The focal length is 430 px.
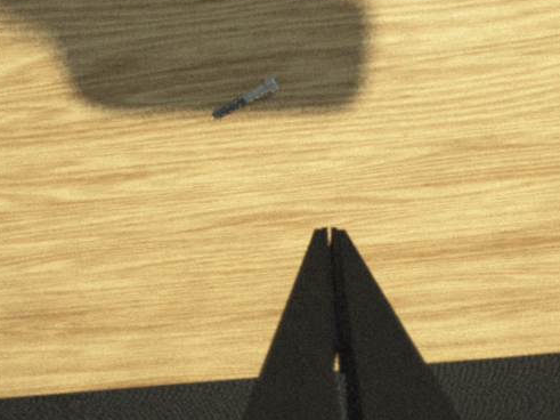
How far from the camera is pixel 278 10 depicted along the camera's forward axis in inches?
7.01

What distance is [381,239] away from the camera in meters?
0.27

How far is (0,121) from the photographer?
21.6 cm

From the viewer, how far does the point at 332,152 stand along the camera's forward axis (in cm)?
22.7

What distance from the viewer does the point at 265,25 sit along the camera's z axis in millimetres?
182

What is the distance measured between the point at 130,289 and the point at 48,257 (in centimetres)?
5.6

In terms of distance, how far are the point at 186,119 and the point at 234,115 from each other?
0.02 meters

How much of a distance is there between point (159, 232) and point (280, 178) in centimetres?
8.6

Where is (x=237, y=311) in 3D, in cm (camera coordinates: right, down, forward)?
(-3.1, 7.4, 32.3)

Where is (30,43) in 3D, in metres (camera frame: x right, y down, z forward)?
(-0.112, -0.075, 0.189)

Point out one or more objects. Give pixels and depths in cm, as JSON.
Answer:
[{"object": "bolt", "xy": [248, 97], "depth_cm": 19.9}]

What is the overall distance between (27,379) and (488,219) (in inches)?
15.66

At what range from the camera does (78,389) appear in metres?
0.40

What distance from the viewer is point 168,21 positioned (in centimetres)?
18.2

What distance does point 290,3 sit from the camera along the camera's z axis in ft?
0.58
